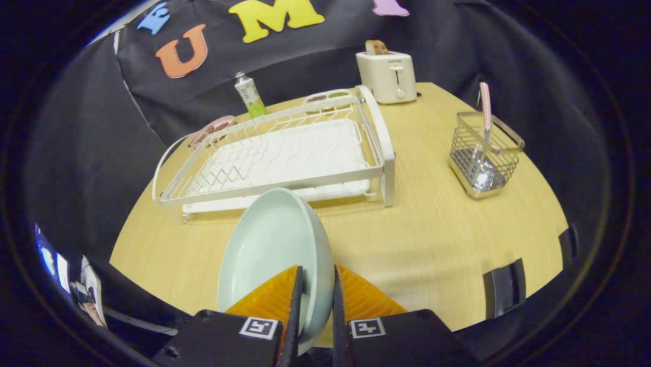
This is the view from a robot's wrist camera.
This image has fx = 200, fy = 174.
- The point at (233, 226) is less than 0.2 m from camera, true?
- No.
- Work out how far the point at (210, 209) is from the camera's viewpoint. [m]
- Roughly 0.301 m.
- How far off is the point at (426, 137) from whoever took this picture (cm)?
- Roughly 37.0 cm.
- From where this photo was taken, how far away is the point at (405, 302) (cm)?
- Roughly 15.7 cm.
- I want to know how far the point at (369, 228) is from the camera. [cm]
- Roughly 24.4 cm.
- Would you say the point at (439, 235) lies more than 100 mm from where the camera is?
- Yes.
